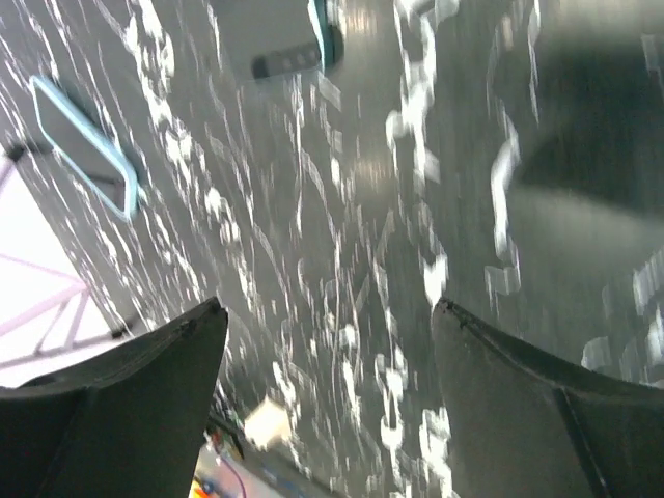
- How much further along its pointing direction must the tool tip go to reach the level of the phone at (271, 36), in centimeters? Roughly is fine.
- About 14 centimeters.
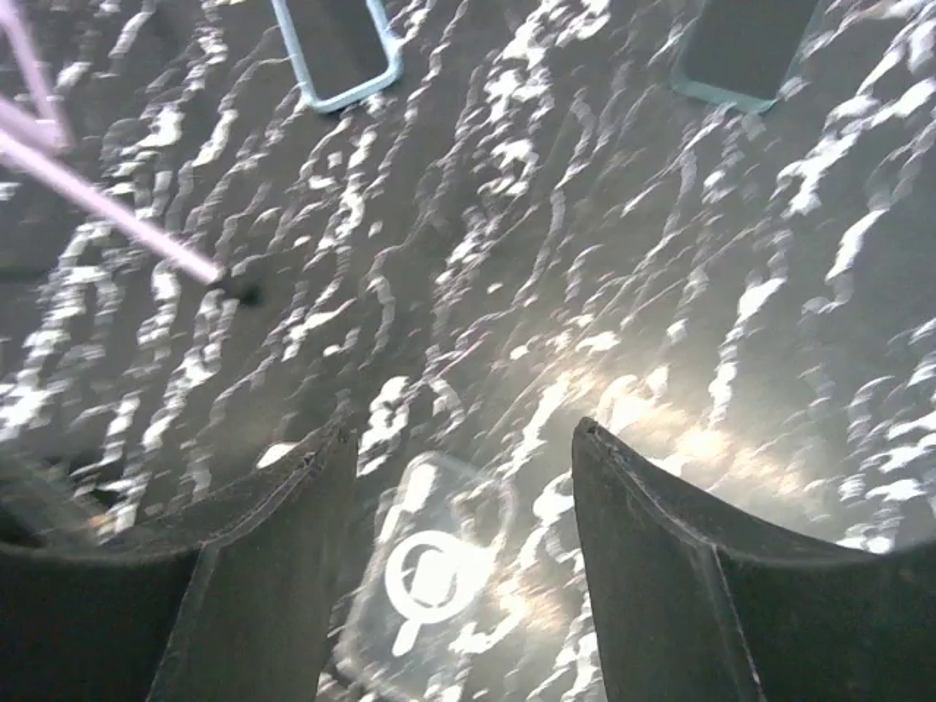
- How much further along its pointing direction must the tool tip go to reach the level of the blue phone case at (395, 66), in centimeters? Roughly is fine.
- About 37 centimeters.
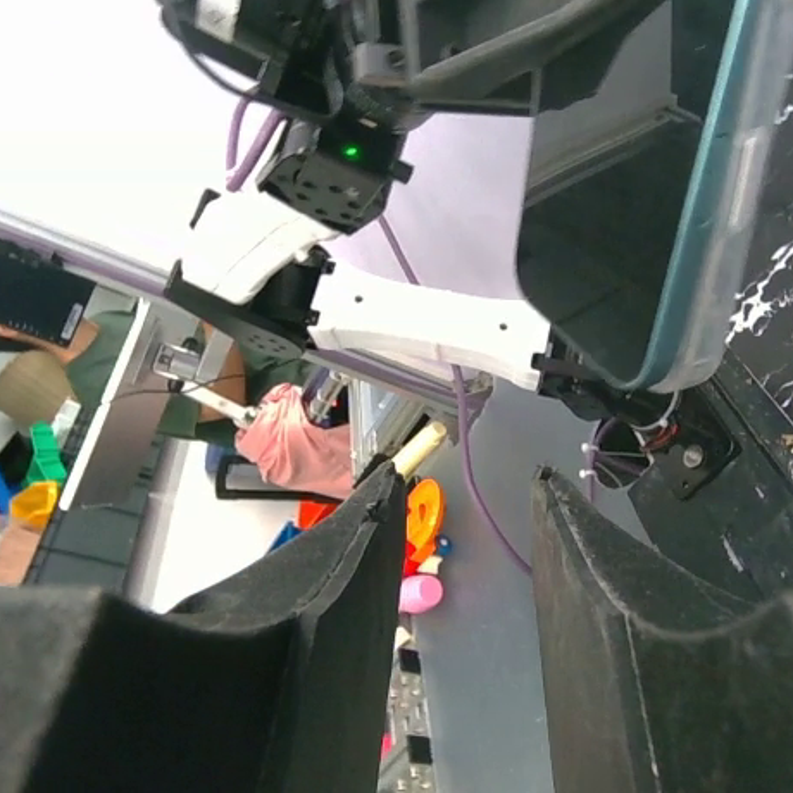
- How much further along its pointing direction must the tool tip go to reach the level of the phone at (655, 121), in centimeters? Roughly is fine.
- About 5 centimeters.
